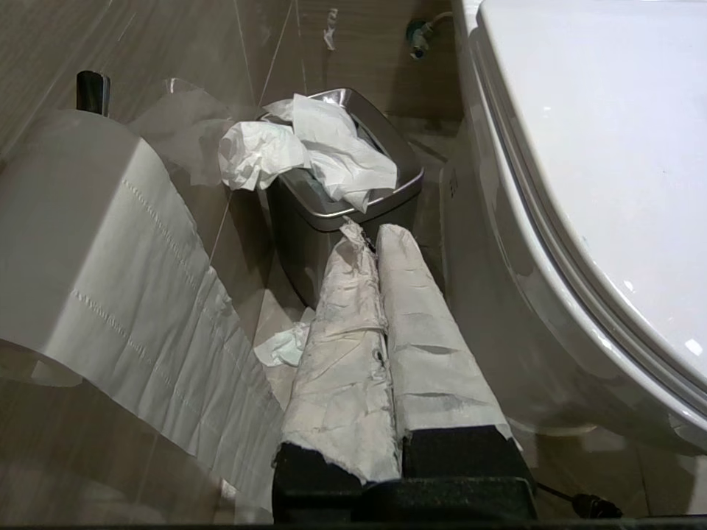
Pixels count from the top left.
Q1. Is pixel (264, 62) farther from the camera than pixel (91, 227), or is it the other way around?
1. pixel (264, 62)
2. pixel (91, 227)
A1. 1. pixel (264, 62)

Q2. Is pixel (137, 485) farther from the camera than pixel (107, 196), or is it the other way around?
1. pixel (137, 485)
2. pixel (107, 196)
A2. 1. pixel (137, 485)

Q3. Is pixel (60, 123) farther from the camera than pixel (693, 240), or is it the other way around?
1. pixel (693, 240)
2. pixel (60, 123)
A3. 1. pixel (693, 240)

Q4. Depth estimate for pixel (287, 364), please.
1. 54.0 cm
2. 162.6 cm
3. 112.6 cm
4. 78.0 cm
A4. 4. 78.0 cm

